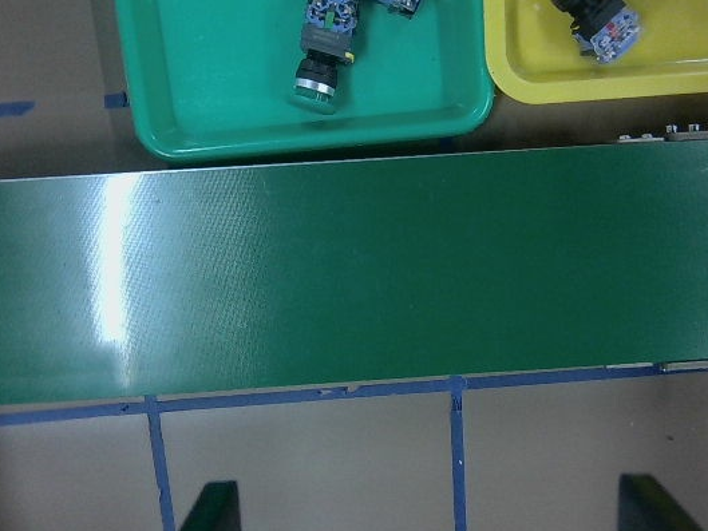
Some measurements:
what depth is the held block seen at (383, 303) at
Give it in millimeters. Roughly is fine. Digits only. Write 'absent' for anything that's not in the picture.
absent

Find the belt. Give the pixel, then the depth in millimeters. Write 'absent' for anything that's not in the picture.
(349, 281), 410 mm

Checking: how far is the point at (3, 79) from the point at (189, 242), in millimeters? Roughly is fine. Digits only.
199

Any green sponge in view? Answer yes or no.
No

